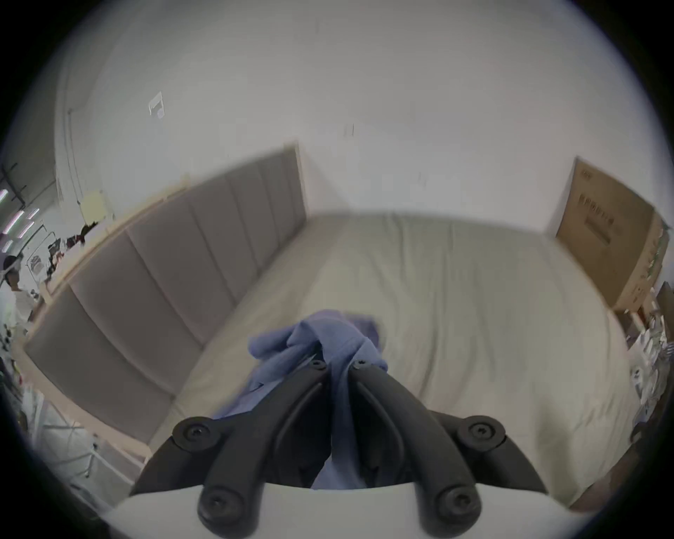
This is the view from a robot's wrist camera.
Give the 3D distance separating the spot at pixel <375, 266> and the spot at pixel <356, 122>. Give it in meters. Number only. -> 0.657
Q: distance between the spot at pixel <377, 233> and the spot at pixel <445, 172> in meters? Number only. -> 0.454
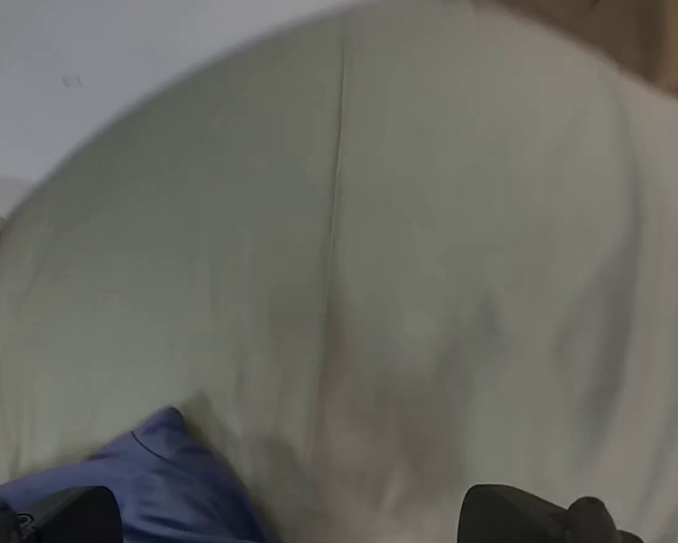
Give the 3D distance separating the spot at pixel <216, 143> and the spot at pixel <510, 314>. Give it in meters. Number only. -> 0.361
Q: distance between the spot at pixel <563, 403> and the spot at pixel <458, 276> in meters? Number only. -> 0.092
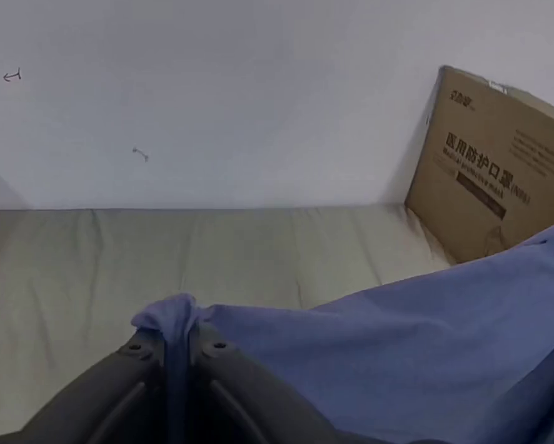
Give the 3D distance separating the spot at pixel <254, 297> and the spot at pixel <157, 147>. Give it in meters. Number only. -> 0.468
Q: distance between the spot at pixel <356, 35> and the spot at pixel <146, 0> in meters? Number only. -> 0.568
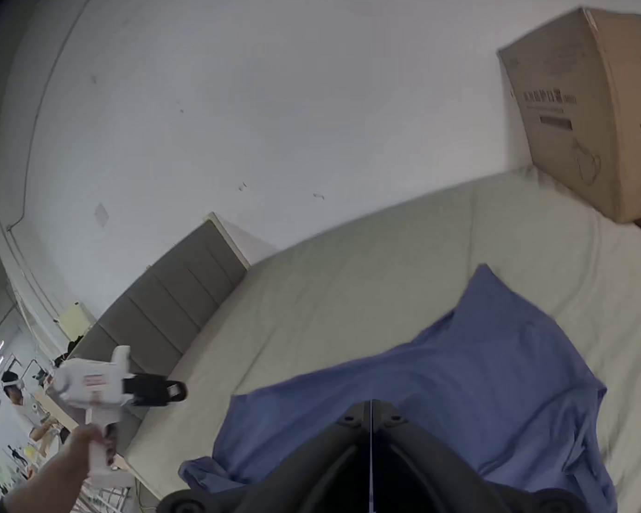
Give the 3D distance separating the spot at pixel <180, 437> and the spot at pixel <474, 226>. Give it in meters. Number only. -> 0.973
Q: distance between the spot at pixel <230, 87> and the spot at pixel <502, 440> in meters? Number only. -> 1.460
